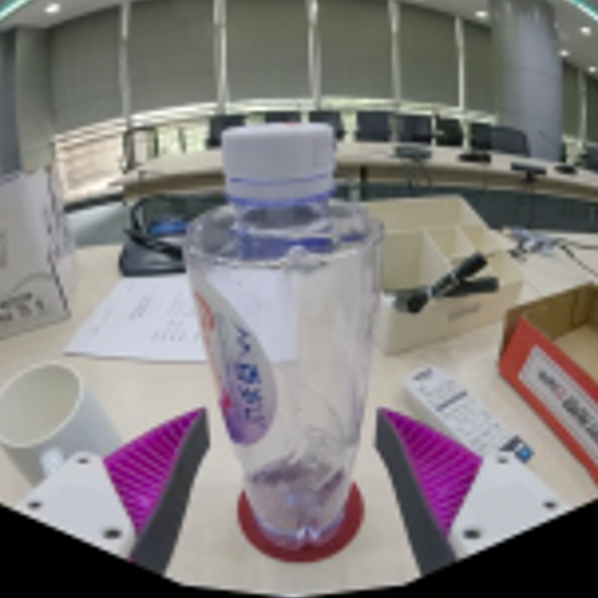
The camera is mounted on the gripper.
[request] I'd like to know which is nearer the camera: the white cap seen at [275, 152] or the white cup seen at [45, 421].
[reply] The white cap.
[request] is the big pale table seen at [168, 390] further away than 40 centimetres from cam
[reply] Nope.
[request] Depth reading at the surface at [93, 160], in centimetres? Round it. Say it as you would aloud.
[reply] Four hundred twenty centimetres.
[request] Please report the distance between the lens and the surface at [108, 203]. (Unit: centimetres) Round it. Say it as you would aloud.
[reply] Four hundred thirty-nine centimetres.
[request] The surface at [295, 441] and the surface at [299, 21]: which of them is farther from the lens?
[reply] The surface at [299, 21].
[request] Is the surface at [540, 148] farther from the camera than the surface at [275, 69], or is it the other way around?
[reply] The surface at [275, 69].
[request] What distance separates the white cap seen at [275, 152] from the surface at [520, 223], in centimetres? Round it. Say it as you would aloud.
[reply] Two hundred forty-nine centimetres.
